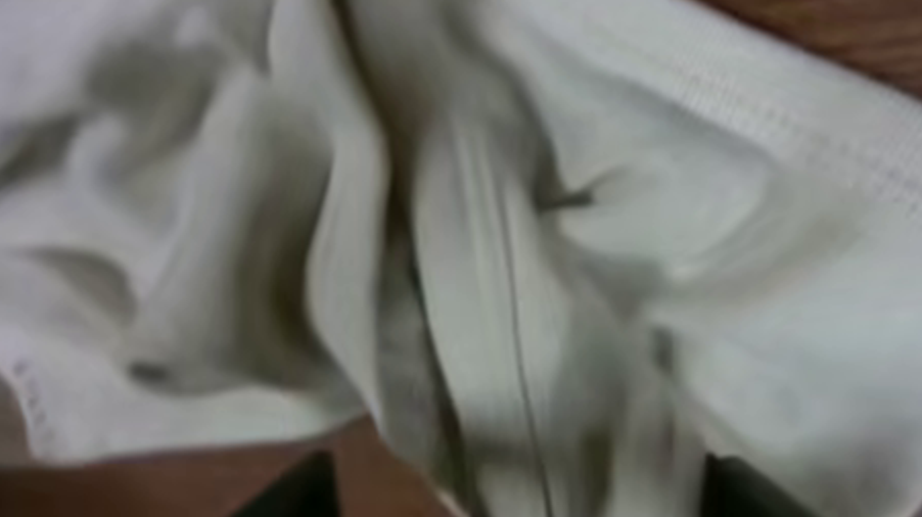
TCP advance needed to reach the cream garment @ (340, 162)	37mm.
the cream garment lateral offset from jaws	34mm left.
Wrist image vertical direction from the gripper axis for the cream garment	Up.
